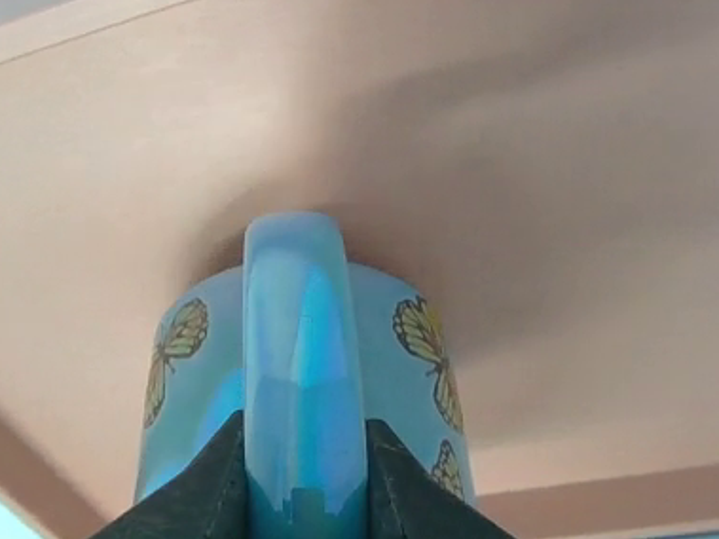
1. Compute the depth of pixel (213, 348) in camera coordinates. (in centimetres) No need to be exact. Say it as you would aloud.
Seventeen centimetres.
2. Range to pixel (253, 408)? (in centimetres) No need to be exact. Say it as you would aloud.
Twelve centimetres.
3. Give the depth of pixel (638, 192) relative to the camera. (in centimetres) No need to be exact. Say it as you would aloud.
Twenty centimetres.
